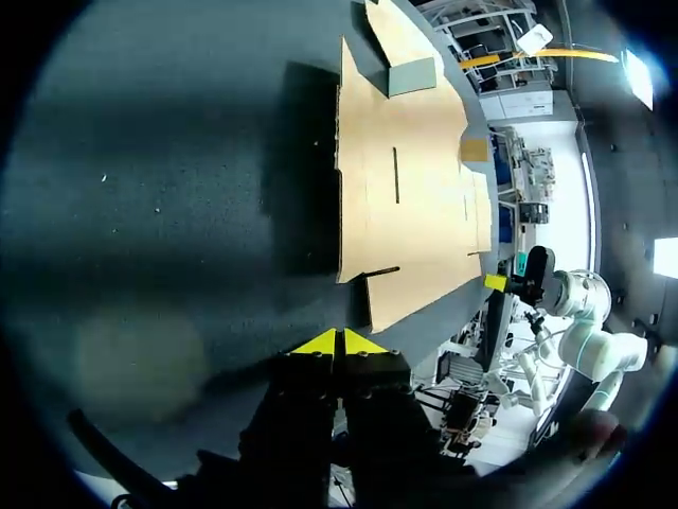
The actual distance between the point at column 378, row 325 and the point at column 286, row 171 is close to 106 mm.
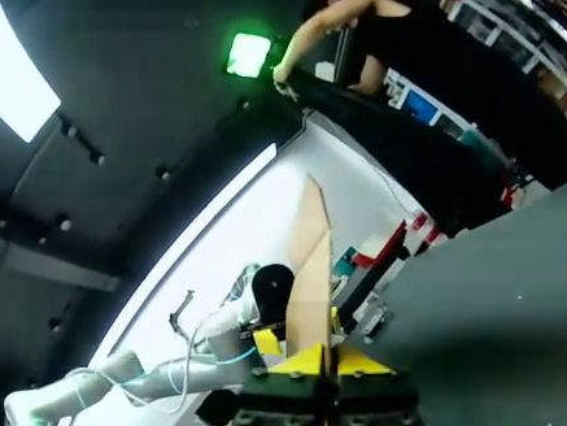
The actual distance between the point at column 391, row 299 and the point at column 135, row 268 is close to 3607 mm.
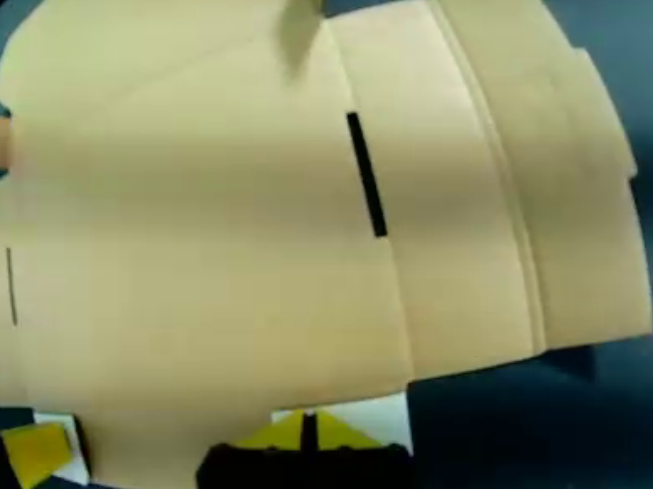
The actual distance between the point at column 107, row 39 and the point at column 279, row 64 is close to 129 mm.
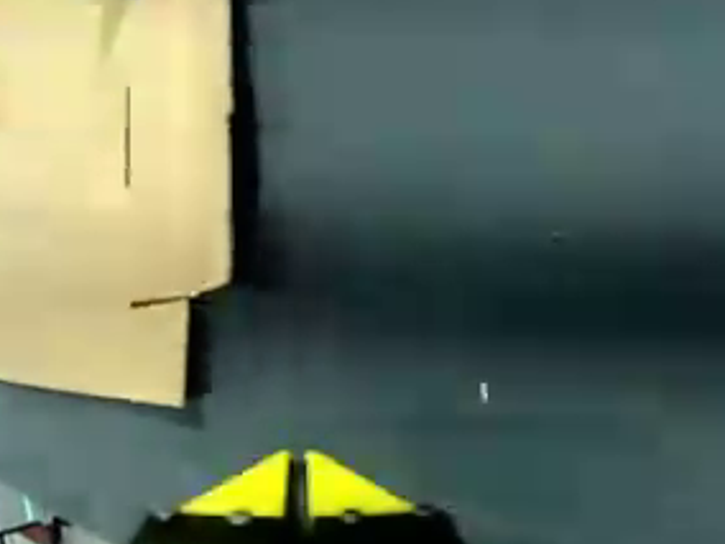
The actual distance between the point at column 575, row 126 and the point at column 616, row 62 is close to 21 mm.
